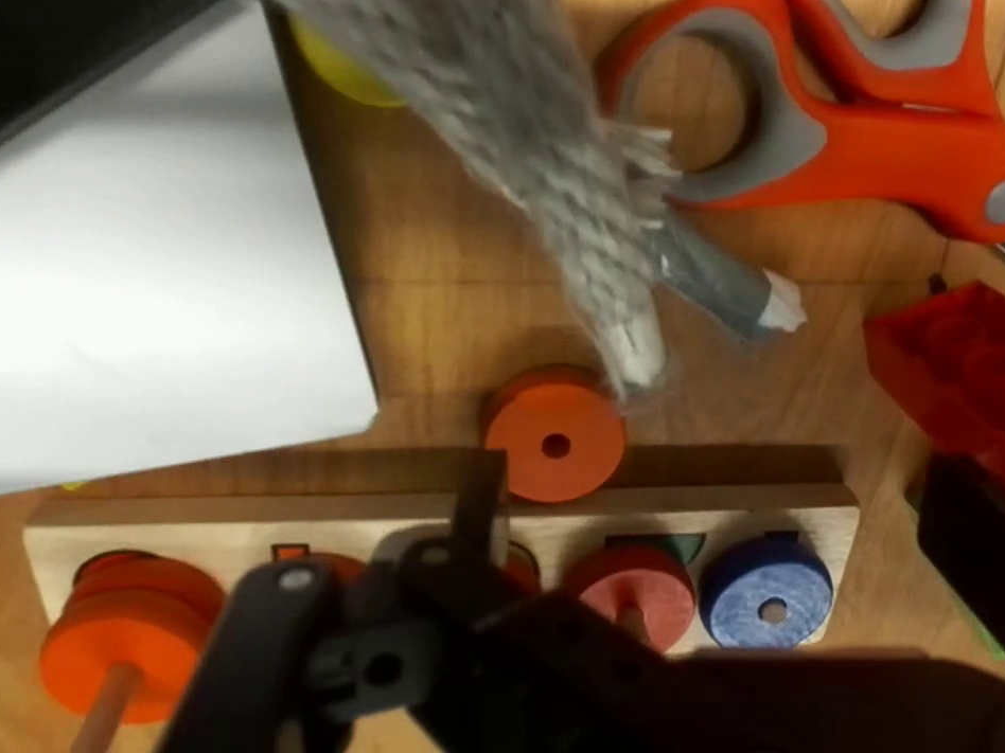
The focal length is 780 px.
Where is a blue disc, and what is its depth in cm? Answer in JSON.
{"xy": [764, 581], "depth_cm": 20.6}
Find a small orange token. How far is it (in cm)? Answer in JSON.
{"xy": [557, 426], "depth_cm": 18.8}
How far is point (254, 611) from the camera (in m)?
0.100
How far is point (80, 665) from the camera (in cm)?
17.6
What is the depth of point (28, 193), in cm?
13.7
